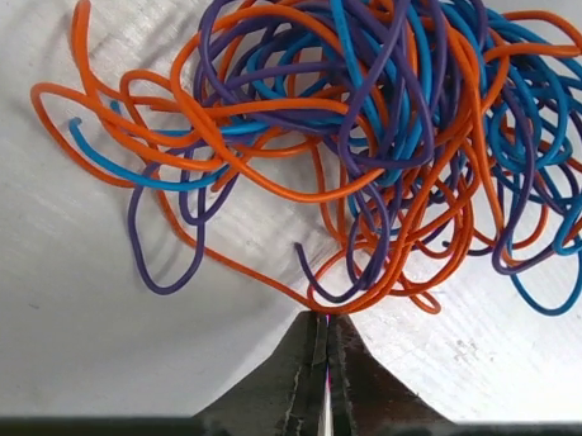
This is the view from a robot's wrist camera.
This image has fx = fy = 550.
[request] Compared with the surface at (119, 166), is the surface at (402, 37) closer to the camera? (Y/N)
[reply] Y
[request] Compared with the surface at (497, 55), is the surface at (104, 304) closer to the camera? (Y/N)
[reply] N
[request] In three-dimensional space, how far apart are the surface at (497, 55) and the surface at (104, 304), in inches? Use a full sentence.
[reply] distance from the surface at (497, 55) to the surface at (104, 304) is roughly 4.4 in
